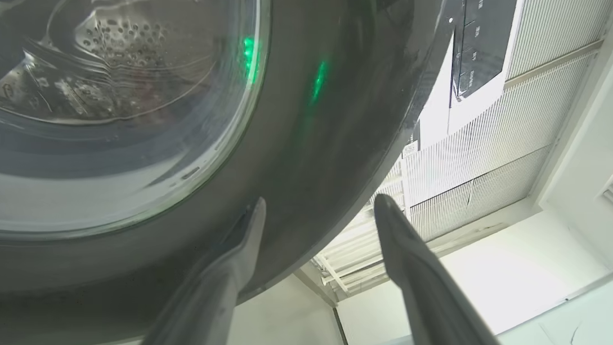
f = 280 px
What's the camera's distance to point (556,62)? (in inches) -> 59.9
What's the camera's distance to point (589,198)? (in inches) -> 76.9
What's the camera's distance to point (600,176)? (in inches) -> 71.7
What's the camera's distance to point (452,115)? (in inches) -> 12.1
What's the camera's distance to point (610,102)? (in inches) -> 62.6
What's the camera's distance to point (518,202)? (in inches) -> 97.3
